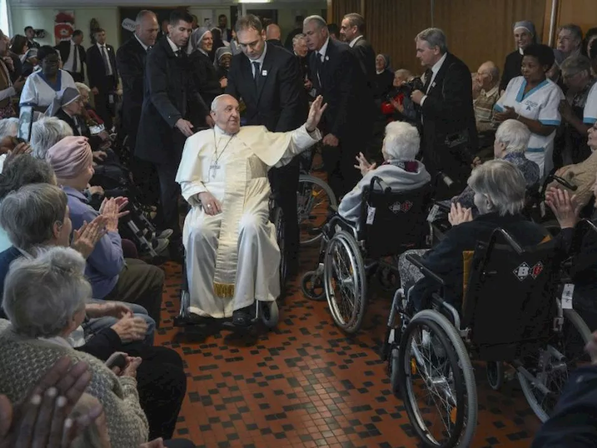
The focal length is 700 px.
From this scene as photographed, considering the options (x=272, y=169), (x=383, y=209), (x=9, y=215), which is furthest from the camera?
(x=272, y=169)

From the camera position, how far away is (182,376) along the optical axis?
2.21 m

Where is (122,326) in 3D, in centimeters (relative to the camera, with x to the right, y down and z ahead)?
(-55, 32, 215)

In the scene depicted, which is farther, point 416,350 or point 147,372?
point 416,350

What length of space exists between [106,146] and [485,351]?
11.4 feet

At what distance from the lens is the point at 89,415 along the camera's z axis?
117 centimetres

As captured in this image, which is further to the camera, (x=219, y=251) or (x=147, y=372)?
(x=219, y=251)

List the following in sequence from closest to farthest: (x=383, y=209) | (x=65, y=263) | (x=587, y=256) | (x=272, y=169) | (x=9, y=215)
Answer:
(x=65, y=263)
(x=9, y=215)
(x=587, y=256)
(x=383, y=209)
(x=272, y=169)

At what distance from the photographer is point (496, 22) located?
7.41 metres

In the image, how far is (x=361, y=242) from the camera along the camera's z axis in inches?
137

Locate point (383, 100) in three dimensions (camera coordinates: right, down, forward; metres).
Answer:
(0.84, -1.24, 7.04)

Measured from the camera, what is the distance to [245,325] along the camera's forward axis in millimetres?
3504

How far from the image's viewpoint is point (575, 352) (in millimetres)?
2658

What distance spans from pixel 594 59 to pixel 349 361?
8.86ft

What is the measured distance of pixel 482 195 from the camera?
2714mm

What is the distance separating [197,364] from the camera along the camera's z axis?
10.9 feet

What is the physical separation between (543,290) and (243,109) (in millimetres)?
3010

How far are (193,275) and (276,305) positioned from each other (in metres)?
0.50

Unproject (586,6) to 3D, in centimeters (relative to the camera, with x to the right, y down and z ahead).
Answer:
(236, -178, 587)

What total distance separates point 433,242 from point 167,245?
194cm

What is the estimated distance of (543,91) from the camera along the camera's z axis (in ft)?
14.5

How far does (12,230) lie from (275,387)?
145cm

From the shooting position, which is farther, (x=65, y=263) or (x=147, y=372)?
(x=147, y=372)
